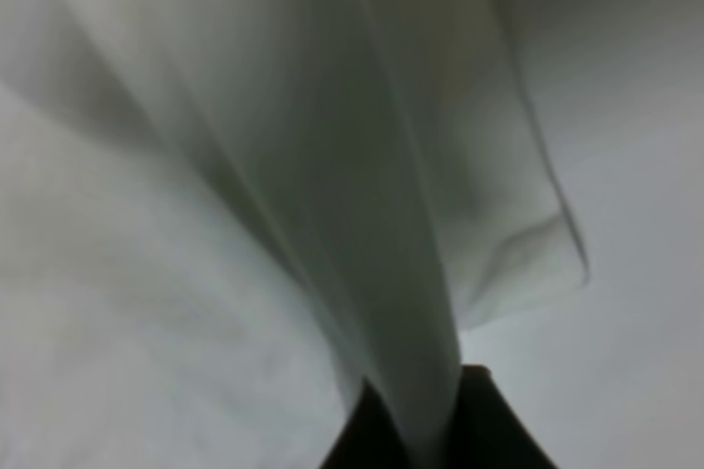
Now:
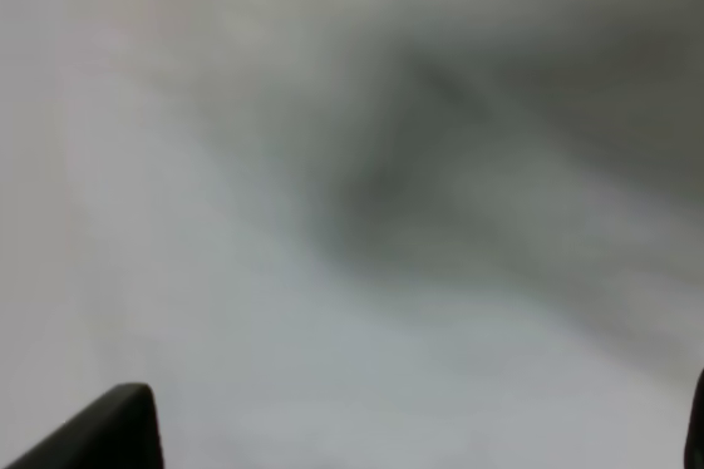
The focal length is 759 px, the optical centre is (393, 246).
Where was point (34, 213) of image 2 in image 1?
out of view
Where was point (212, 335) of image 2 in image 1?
[41, 283]
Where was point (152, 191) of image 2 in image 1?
out of view
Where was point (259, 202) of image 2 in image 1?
[35, 135]
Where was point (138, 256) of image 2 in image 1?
out of view
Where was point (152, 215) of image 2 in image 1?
out of view
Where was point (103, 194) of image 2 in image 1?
out of view
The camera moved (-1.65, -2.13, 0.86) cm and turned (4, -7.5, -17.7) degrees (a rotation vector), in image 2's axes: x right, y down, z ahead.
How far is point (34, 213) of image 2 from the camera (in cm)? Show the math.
In image 1: out of view, so can't triangulate
Depth by eye ≈ 18.8 cm
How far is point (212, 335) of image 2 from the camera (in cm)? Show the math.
In image 1: (41, 283)
Lens distortion: small
Without the rotation = (41, 283) rotated by (-4, 7.5, 17.7) degrees = (151, 243)
Shift in y = 243 − 335 = -92 px
Pixels from centre = 243 − 246 = -3 px
Depth = (focal length × move down − pixels from centre × move ahead) / shift = (759 × (-2.13) − (-3) × 0.86) / (-92) = (-1616.67 − (-2.58)) / (-92) = -1614.09 / (-92) = 17.5 cm
